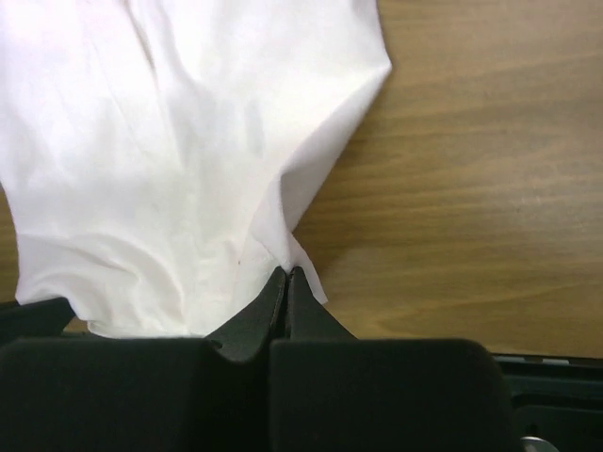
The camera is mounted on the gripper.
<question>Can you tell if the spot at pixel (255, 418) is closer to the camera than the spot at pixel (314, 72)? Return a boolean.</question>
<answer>True</answer>
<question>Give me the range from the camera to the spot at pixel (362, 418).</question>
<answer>Roughly 30 mm.</answer>
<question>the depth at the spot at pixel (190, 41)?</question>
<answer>Its depth is about 187 mm.</answer>
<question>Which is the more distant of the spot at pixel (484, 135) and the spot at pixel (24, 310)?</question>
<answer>The spot at pixel (24, 310) is further away.</answer>
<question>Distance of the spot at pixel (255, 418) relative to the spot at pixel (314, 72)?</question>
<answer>They're about 159 mm apart.</answer>
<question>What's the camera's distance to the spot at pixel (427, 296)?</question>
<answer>Looks like 200 mm.</answer>
